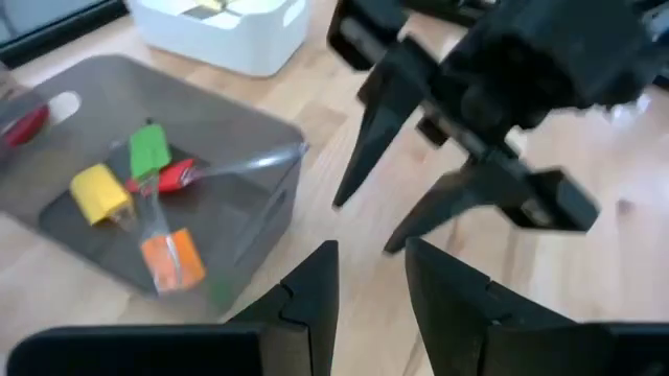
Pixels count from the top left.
Prompt: Relative to my fingertips, how far to the side is the smoky translucent plastic tray located at (226, 157)?
A) 0.112 m to the right
B) 0.112 m to the left
Response: B

Prompt: Distance from the jaw tips to the smoky translucent plastic tray located at (226, 157) along the approach axis?
A) 0.204 m
B) 0.376 m
Response: A

